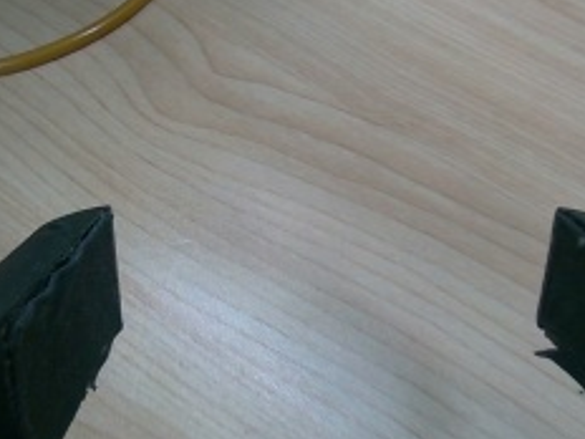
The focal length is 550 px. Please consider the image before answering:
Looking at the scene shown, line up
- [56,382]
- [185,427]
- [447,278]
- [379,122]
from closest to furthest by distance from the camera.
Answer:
[56,382], [185,427], [447,278], [379,122]

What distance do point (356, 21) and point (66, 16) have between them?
0.11 m

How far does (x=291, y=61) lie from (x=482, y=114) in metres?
0.07

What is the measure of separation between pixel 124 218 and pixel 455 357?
0.10 metres

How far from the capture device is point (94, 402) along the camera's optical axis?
0.446 feet

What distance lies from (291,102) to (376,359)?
0.287ft

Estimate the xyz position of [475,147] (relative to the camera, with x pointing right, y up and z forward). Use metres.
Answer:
(0.059, 0.023, 0.176)

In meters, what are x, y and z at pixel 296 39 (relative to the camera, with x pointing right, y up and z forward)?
(0.001, 0.065, 0.196)

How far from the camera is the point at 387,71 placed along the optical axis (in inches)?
7.48

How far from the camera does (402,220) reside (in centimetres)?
16.3

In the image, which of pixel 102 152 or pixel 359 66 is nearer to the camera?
pixel 102 152

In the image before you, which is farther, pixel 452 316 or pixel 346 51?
pixel 346 51

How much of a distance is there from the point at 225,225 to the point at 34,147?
0.07m

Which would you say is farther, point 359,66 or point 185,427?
point 359,66

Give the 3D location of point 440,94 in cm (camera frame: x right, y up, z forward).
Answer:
(5.0, 4.3, 18.6)

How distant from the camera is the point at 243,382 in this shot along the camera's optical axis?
140 mm

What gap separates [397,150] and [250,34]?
2.74 inches

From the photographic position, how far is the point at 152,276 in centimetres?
15.2

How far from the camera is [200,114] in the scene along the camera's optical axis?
0.18 m

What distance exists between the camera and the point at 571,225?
0.09 metres

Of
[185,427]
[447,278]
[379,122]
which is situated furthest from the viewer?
[379,122]

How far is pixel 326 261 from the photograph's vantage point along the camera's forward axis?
15.6 centimetres

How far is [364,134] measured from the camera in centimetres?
17.7
